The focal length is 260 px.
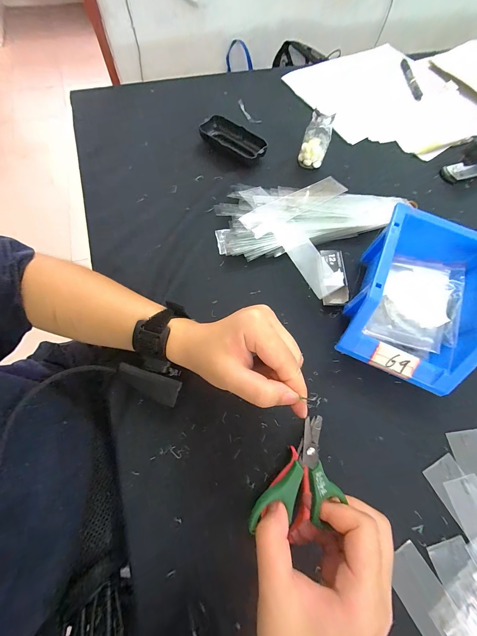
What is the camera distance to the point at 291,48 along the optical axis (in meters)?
0.790

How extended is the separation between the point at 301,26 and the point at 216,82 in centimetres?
92.5

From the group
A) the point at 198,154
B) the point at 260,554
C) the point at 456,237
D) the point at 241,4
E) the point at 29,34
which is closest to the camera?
the point at 260,554

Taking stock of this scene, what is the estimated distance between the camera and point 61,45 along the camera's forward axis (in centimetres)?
155.2

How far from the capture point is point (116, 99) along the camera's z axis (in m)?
0.448

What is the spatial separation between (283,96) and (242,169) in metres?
0.187

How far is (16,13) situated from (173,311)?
7.731 feet

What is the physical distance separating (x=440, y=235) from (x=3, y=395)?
48.7 cm

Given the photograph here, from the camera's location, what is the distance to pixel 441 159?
44.0 centimetres

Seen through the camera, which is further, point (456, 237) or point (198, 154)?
point (198, 154)

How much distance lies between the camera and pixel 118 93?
0.451 metres

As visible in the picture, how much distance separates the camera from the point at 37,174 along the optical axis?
131.9 cm

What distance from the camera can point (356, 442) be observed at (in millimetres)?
286

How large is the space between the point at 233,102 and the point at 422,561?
67.4 cm

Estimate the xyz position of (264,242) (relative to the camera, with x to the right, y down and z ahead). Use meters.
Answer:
(0.034, -0.101, 0.346)

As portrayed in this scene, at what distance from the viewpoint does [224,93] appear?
462 millimetres

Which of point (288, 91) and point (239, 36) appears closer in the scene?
point (288, 91)

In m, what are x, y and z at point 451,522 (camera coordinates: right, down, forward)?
(0.216, 0.208, 0.263)

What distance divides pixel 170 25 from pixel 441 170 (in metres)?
1.034

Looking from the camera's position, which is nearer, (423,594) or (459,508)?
(423,594)

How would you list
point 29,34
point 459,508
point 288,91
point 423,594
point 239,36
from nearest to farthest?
point 423,594 → point 459,508 → point 288,91 → point 239,36 → point 29,34

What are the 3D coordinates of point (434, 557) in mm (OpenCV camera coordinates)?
(190, 232, 251)

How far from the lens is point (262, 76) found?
47.0 cm
